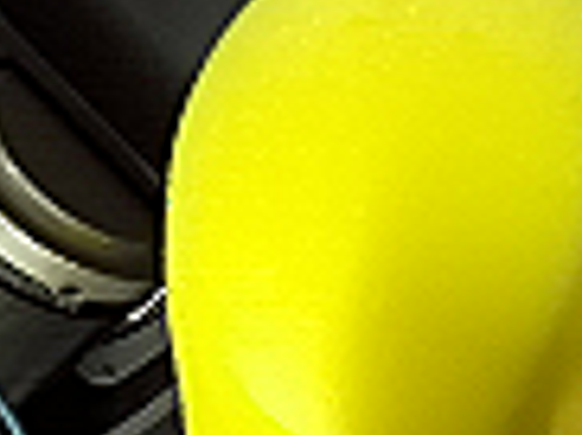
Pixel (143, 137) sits twenty-six centimetres from the camera.
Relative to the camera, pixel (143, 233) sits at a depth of twenty-five centimetres.
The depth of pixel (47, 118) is twenty-five centimetres.
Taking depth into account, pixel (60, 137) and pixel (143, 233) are six centimetres apart.
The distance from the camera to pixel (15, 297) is twenty-three centimetres.
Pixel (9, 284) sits twenty-three centimetres from the camera.
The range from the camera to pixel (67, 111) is twenty-five centimetres.
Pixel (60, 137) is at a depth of twenty-five centimetres.
